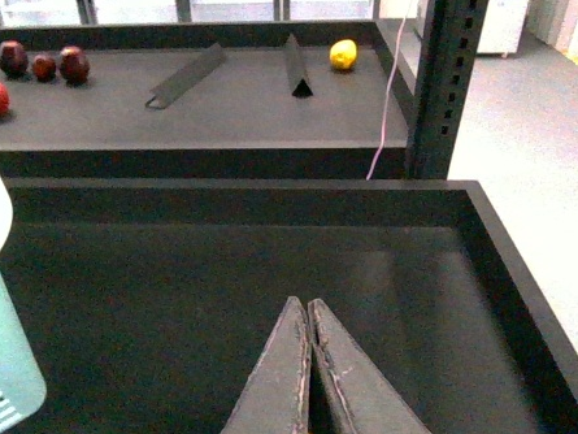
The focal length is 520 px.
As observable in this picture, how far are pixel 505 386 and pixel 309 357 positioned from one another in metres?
0.567

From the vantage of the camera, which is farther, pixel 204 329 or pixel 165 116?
pixel 165 116

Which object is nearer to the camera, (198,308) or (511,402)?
(511,402)

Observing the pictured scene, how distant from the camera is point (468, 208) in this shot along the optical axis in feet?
2.484

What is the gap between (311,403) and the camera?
92mm

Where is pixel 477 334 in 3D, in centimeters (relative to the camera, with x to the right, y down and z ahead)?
(22.6, 14.1, 63.6)

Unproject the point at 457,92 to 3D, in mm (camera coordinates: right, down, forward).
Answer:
(231, -170, 715)

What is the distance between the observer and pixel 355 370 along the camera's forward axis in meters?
0.078

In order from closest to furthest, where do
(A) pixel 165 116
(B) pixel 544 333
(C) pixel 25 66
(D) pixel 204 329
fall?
(B) pixel 544 333 < (D) pixel 204 329 < (A) pixel 165 116 < (C) pixel 25 66

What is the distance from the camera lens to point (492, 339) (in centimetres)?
62.9

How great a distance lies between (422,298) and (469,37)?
13.41 inches

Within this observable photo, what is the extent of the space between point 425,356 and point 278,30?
111.3cm

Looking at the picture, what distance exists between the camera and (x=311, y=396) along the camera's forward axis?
0.090 meters

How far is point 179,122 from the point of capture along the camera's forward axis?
1081 mm

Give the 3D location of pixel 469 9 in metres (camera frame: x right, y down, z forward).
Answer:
(0.223, -0.257, 0.641)

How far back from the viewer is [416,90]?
76.4cm

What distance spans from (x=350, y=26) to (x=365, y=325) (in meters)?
1.051

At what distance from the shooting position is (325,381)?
80 mm

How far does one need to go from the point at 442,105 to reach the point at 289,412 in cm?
71.3

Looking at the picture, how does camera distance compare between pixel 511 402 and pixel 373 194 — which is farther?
pixel 373 194

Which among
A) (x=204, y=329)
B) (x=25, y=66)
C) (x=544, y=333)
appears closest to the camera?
(x=544, y=333)

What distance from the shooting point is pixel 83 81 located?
1272 millimetres
